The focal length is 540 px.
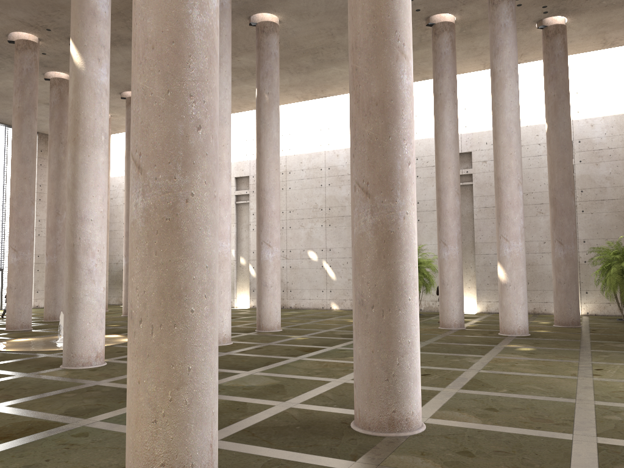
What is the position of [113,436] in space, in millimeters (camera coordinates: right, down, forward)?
(-2263, 2305, 6148)

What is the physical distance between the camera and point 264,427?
6.45 metres

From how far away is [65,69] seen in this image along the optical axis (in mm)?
22704

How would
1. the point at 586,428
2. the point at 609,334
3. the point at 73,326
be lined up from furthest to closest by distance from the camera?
the point at 609,334
the point at 73,326
the point at 586,428

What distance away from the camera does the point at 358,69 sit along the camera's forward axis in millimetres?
6535

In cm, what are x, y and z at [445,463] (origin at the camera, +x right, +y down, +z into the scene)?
(128, 220, 517)

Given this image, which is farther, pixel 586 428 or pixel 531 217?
pixel 531 217

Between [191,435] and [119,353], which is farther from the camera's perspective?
[119,353]

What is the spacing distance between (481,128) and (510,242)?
34.4ft

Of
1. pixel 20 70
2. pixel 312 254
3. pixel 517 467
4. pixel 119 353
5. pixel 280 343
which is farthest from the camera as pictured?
pixel 312 254

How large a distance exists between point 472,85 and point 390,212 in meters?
20.9

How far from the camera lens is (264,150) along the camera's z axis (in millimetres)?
17769

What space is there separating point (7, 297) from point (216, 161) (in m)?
17.0

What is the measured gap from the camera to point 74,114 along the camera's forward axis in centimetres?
1114

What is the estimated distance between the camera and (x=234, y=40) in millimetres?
20044

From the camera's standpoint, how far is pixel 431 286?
82.8ft

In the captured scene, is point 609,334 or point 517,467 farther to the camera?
point 609,334

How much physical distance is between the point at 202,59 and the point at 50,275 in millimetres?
20370

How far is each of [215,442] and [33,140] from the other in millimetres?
17874

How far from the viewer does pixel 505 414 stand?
6948mm

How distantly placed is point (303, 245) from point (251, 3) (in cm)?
1375

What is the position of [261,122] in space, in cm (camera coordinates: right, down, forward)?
(-168, -370, 1787)

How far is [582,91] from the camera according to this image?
22874 millimetres
